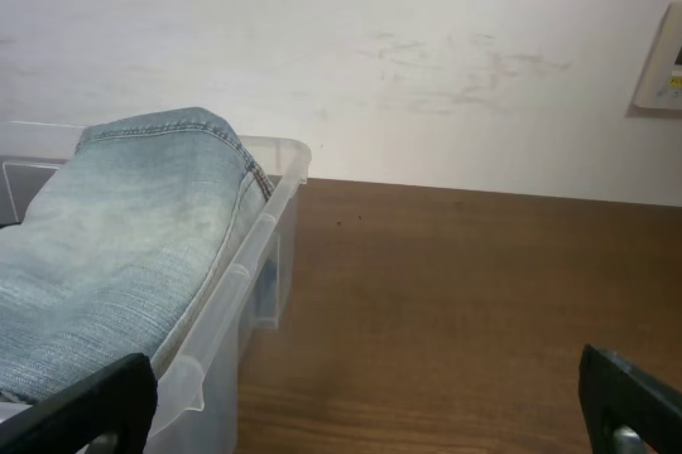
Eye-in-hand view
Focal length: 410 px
Q: How much do the fingers need to go left or right to get in line with the container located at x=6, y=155? A rough figure will do.
A: left 0.32 m
Q: Along the approach vector, what's the offset from the TCP to the container? A rough figure will do.
A: 0.29 m
